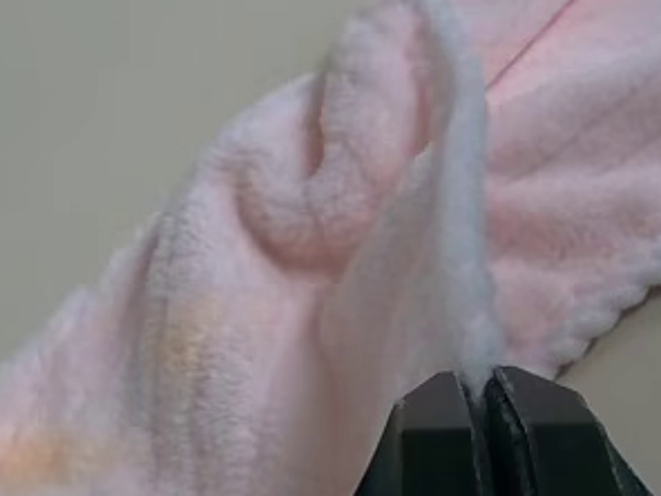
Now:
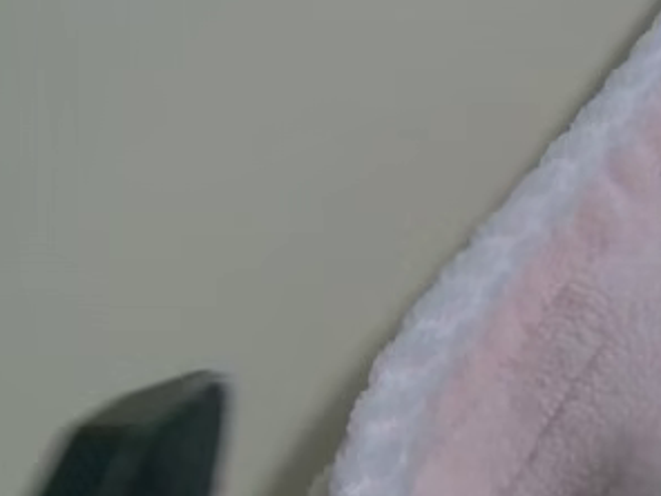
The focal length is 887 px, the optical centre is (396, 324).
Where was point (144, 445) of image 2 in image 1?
on the gripper
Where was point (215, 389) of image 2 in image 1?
on the gripper
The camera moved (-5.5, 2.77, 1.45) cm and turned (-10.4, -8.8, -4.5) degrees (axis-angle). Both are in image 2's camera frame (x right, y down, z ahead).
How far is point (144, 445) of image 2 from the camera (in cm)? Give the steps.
Match in image 1: it moves with the camera, so can't triangulate
Depth ≈ 7.6 cm
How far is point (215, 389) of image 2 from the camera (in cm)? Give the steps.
Match in image 1: it moves with the camera, so can't triangulate
Depth ≈ 10.0 cm
